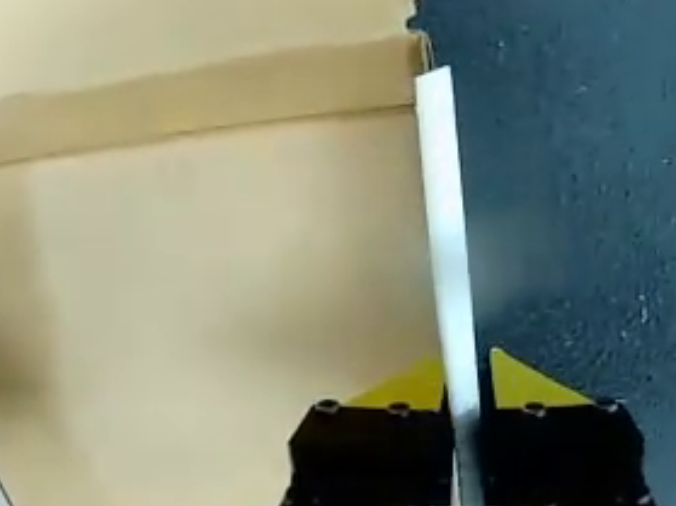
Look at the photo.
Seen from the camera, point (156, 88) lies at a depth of 12.2 centimeters.
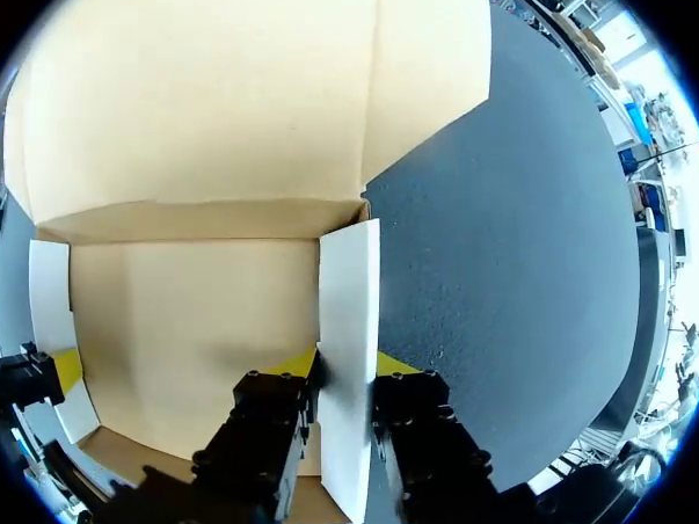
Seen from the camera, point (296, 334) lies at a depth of 10.9 centimeters.
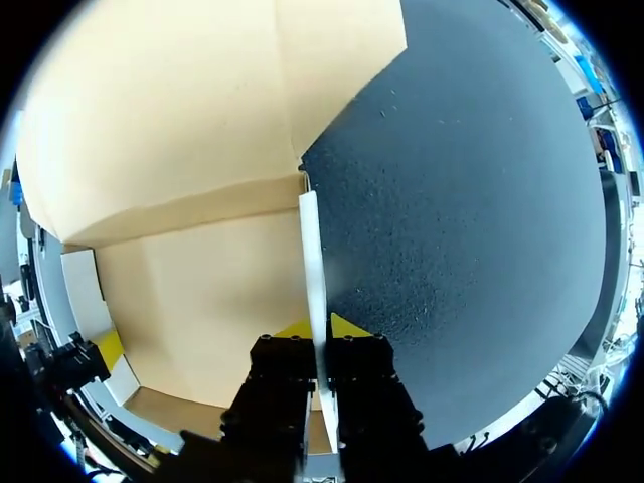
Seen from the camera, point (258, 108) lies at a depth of 9.9 centimeters.
